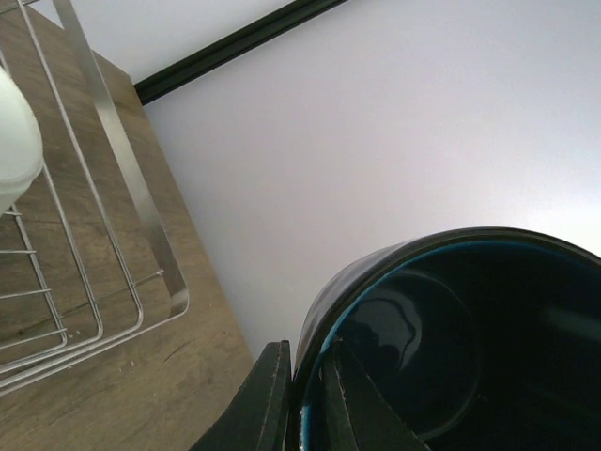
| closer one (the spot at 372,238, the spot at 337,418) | The spot at 337,418 |
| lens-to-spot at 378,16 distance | 0.66 metres |
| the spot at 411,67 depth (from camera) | 0.65 metres |
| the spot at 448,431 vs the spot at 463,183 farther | The spot at 463,183 |
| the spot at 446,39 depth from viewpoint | 0.65 metres |
